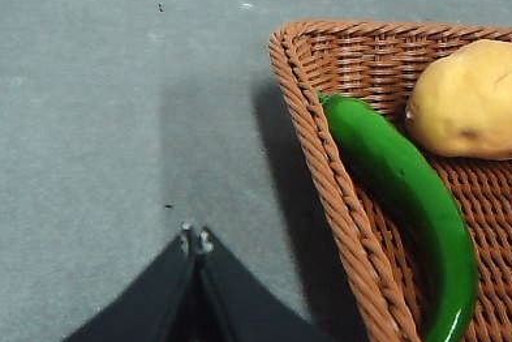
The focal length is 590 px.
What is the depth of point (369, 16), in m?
0.52
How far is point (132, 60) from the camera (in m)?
0.43
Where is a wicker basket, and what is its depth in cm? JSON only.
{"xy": [356, 219], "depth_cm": 21.4}
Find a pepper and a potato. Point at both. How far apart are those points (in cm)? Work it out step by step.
Pepper: pixel (408, 197), depth ≈ 27.6 cm
Potato: pixel (489, 99), depth ≈ 29.8 cm
Difference in the image plane ≈ 6.7 cm
Depth difference = 29.8 - 27.6 = 2.2 cm
Total distance = √(difference in the image plane² + depth difference²) = √(6.7² + 2.2²) = 7.1 cm
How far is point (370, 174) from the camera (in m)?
0.30
